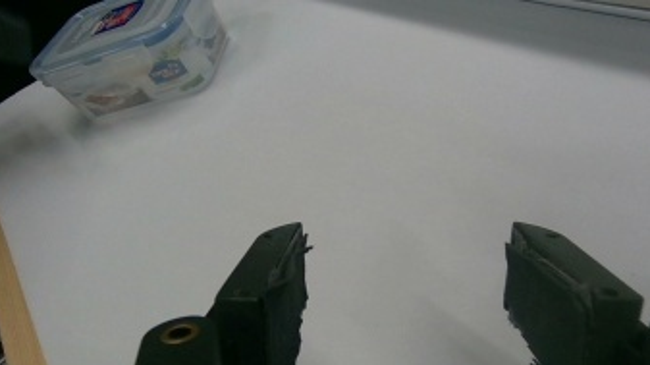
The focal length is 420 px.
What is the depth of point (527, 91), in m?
0.208
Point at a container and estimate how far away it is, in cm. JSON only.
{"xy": [130, 51], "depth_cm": 26.9}
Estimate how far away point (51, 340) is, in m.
0.207
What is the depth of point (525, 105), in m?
0.204
